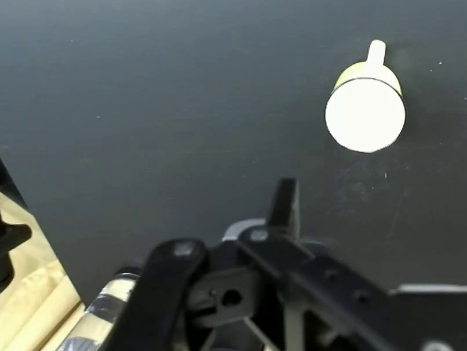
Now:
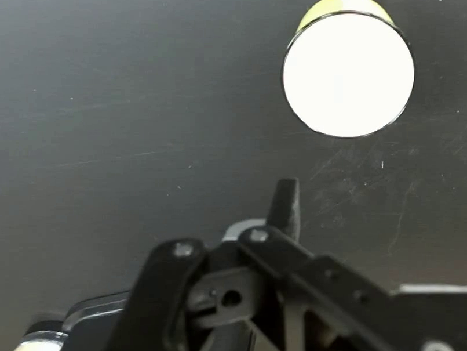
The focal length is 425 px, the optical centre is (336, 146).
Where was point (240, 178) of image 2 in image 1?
[286, 174]
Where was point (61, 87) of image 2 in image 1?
[181, 102]
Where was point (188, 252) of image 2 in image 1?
on the gripper
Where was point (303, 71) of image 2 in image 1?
[338, 109]
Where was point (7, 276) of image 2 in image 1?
[112, 228]
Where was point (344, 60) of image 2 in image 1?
[363, 105]
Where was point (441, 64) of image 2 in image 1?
[429, 110]
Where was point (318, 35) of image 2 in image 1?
[350, 89]
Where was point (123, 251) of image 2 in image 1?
[196, 219]
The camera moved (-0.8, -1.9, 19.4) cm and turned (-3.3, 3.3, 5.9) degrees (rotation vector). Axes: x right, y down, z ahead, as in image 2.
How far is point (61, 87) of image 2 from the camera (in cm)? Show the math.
Match in image 1: (181, 102)
Lens distortion: small
Without the rotation = (181, 102) rotated by (3.3, -3.3, -5.9) degrees = (146, 94)
Disparity in x = 146 - 61 = 85 px
Pixels from centre = 146 - 336 = -190 px
Depth = (focal length * move right - pixels from centre * move ahead) / disparity = (425 * (-0.8) - (-190) * 19.4) / 85 = (-340 - (-3686)) / 85 = 3346 / 85 = 39.4 cm
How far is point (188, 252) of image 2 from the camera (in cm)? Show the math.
Match in image 1: it moves with the camera, so can't triangulate
Depth: about 10.6 cm
